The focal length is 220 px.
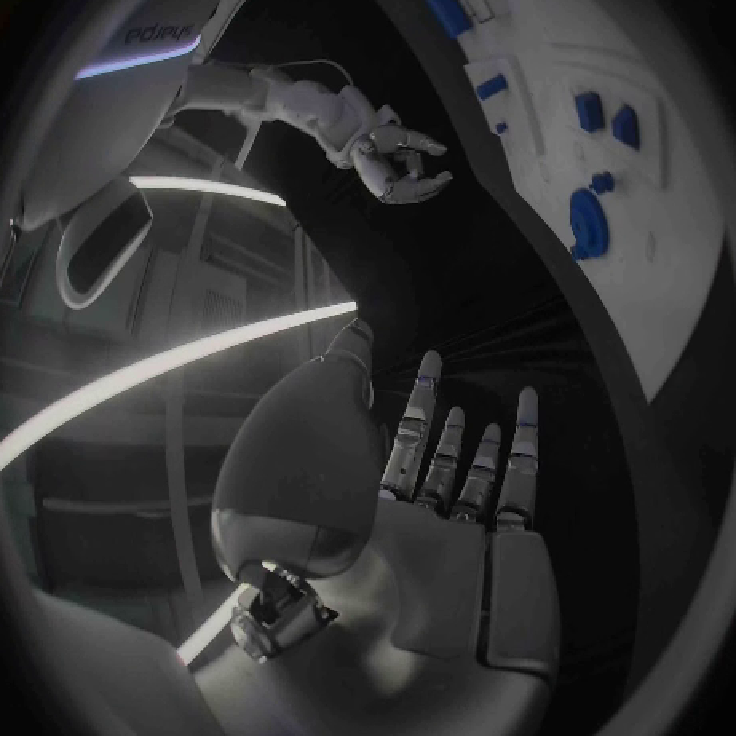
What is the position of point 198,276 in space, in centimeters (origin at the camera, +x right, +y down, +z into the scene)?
(-206.4, -89.8, 207.6)

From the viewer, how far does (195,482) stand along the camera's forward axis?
1.539m

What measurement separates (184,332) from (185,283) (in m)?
0.498

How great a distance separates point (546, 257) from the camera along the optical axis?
28.0 cm

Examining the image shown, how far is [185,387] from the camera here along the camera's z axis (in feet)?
5.390

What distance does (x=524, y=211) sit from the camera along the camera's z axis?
299 mm

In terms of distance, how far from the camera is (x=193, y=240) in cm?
202.8

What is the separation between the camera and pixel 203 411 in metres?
1.757

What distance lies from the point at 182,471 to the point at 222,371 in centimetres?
93.2

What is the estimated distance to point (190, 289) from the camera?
198.1cm

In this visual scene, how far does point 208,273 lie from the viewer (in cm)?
218.9

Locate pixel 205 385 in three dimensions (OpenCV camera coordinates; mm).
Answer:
(-1642, 135, 1813)

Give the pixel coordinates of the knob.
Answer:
[588,221]

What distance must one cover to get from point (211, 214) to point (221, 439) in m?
2.398
